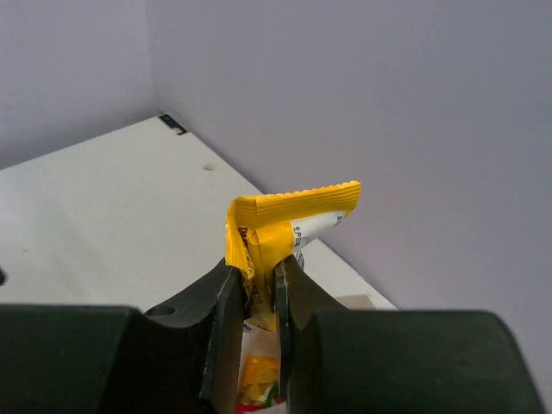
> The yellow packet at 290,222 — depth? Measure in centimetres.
From the lens, the yellow packet at 290,222 is about 12.4 cm away.
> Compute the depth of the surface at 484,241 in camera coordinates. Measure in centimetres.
In camera coordinates, the surface at 484,241 has a depth of 52.0 cm.
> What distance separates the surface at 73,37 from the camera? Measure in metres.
The surface at 73,37 sits 0.755 m from the camera.
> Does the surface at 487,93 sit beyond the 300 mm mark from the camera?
yes
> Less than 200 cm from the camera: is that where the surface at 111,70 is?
yes
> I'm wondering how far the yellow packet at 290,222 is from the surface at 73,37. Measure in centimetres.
The actual distance between the surface at 73,37 and the yellow packet at 290,222 is close to 87.8 cm.
